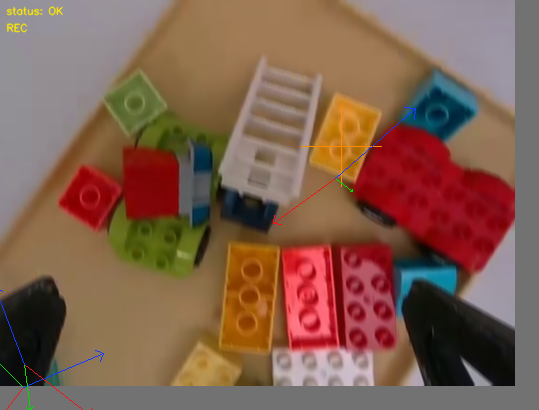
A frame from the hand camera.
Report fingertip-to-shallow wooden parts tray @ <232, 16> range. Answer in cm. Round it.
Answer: ~22 centimetres
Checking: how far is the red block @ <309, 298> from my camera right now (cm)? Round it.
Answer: ~23 centimetres
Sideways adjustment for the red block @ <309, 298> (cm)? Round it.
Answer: Right by 5 centimetres
